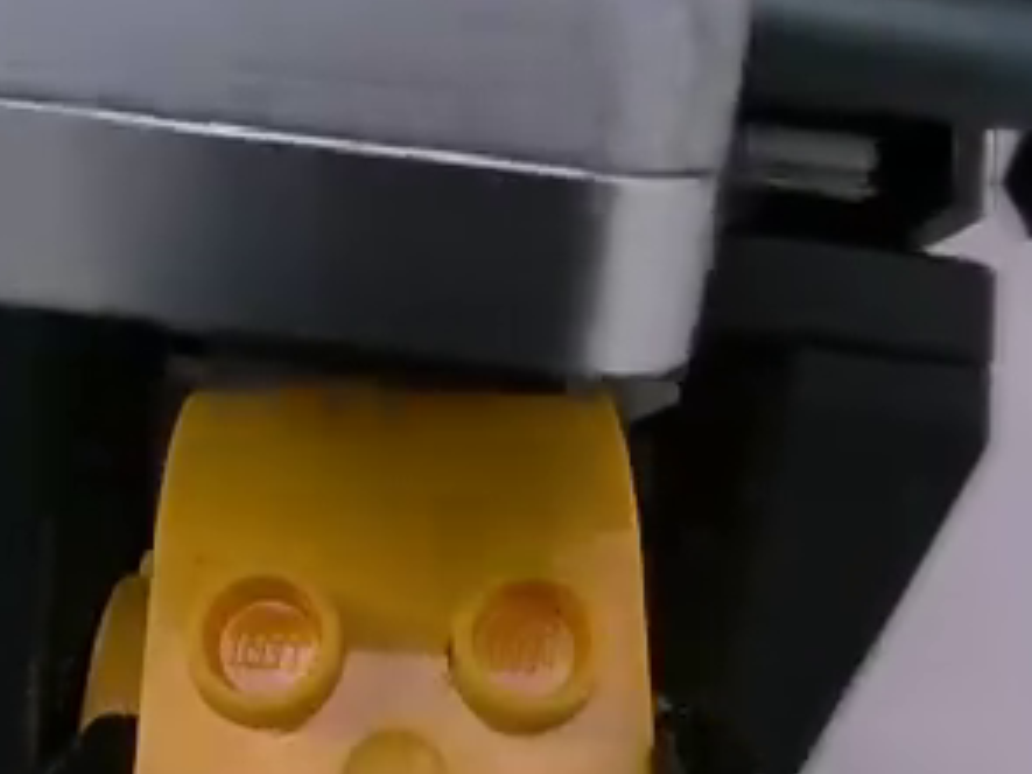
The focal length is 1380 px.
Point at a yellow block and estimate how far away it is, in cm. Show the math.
Location: (397, 709)
Opposite edges: (137, 766), (647, 740)
Size in the image = √((647 − 137)² + (766 − 740)²) = 511 px
Actual size ≈ 3.2 cm
Depth = focal length × actual size ÷ size in the image = 1380 × 3.2 ÷ 511 = 8.6 cm
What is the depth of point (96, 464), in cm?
12.2
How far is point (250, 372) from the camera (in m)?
0.098
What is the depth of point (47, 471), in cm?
11.8
